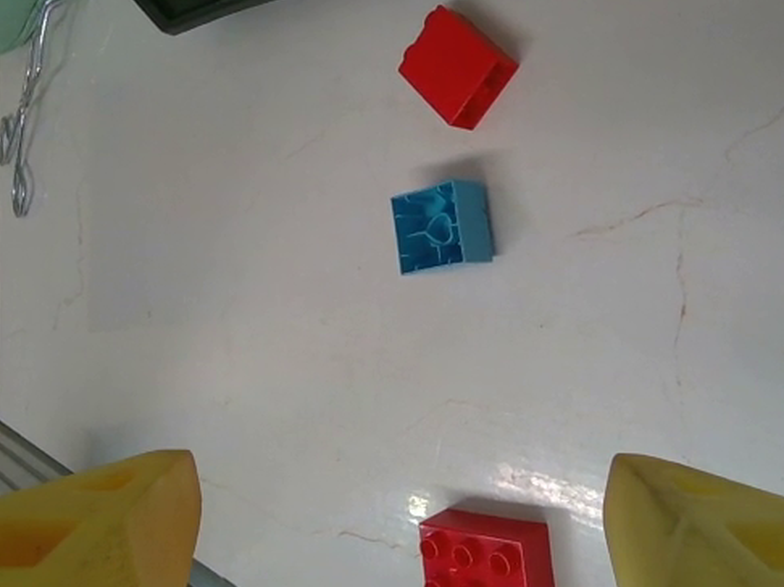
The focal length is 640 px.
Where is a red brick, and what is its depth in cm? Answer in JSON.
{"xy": [489, 566], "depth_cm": 22.7}
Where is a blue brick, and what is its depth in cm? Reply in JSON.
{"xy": [441, 226], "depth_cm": 24.9}
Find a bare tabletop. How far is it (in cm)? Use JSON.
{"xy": [688, 353], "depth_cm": 20.2}
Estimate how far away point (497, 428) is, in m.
0.250
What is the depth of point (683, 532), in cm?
7.0
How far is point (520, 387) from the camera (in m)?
0.243
